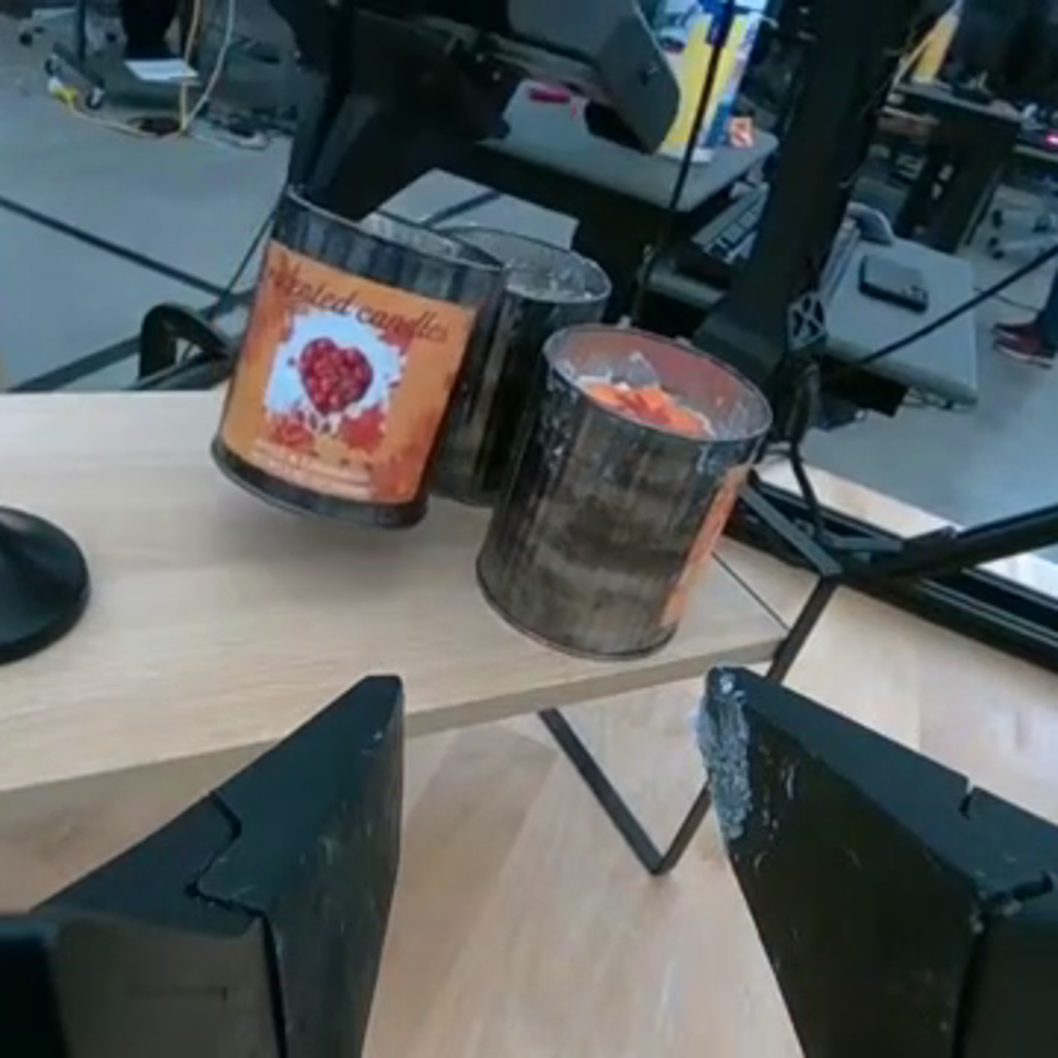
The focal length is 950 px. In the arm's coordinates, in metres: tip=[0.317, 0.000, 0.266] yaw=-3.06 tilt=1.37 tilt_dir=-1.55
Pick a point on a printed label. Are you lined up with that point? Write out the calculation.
Printed label: pixel (345, 380)
Going straight down, the gripper lands: below the picture
Error right in the picture ≈ -0.033 m
Error up in the picture ≈ 0.192 m
Picture right, in the arm's axes = (cos(yaw), sin(yaw)) = (cos(-3.06), sin(-3.06)) = (-0.997, -0.082)
Picture up, in the arm's axes = (-sin(yaw), cos(yaw)) = (0.082, -0.997)
Move = error right · picture right + error up · picture up = -0.033 · (-0.997, -0.082) + 0.192 · (0.082, -0.997) = (0.049, -0.189) m
Goal = tip + move = (0.317, 0.000) + (0.049, -0.189) = (0.366, -0.189) m
Distance to move = √(0.049² + (-0.189)²) = 0.195 m
Lined up (within 0.02 m)? 0.195 ≥ 0.02, so no
